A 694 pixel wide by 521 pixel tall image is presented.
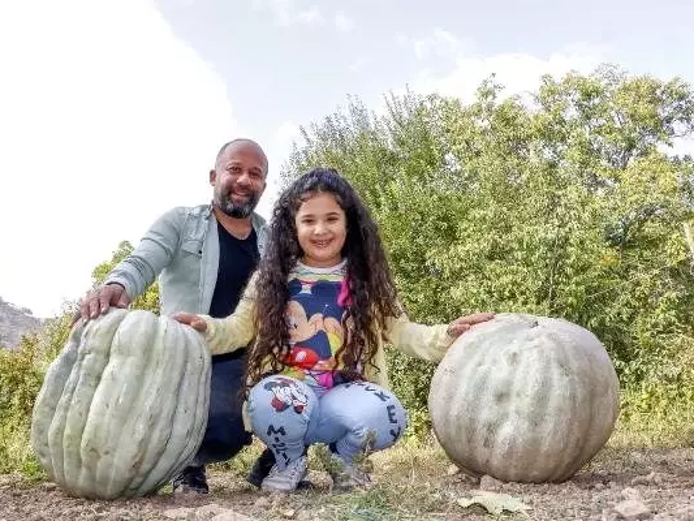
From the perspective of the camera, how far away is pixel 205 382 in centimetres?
379

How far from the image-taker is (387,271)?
176 inches

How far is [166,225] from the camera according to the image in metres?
4.75

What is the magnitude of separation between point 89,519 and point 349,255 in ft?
6.17

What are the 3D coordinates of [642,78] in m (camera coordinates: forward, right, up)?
(25.48, 8.67, 5.33)

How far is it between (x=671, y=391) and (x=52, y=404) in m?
8.98

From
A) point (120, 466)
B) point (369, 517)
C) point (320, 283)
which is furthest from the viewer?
point (320, 283)

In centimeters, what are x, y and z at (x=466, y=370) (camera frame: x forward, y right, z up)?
(396, 54, -50)

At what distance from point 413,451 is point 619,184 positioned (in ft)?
58.4

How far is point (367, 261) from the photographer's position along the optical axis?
4.40 m

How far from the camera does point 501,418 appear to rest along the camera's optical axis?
383 centimetres

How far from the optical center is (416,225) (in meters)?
15.7

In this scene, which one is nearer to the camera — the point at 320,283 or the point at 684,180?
the point at 320,283

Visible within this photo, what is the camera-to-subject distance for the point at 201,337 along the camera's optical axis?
3875mm

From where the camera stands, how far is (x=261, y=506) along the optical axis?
132 inches

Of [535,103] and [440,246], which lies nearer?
[440,246]

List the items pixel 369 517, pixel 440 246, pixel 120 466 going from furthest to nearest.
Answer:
pixel 440 246 → pixel 120 466 → pixel 369 517

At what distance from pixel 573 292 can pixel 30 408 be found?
26.8 ft

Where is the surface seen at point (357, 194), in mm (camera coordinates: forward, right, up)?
(4472, 53, 337)

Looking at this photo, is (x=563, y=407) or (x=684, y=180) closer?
(x=563, y=407)

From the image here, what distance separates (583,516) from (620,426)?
18.4 feet

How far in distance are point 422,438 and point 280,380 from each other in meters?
6.86

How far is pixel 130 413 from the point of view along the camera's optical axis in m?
3.52
